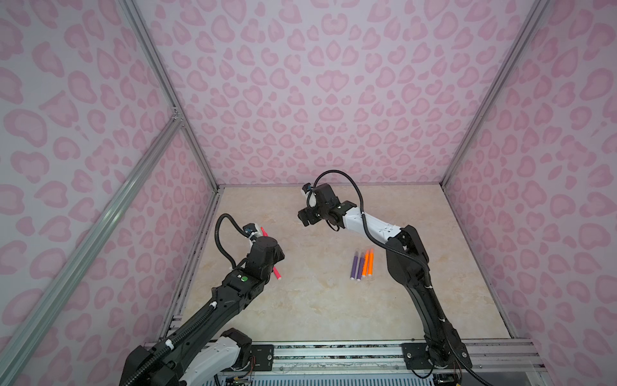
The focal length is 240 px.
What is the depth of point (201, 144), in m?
1.076
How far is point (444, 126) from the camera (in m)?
1.026
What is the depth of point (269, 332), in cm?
80.5
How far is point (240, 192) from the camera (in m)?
1.214
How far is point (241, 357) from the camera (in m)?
0.655
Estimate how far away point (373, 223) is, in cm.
66.3
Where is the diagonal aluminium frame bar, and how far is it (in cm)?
(171, 129), 87.1 cm
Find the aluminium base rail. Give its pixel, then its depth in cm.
(284, 358), 76.0 cm
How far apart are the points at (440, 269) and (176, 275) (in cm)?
104.7
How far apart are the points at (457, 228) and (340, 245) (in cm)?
53.3
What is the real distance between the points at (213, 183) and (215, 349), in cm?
84.2
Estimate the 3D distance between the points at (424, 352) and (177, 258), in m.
0.954
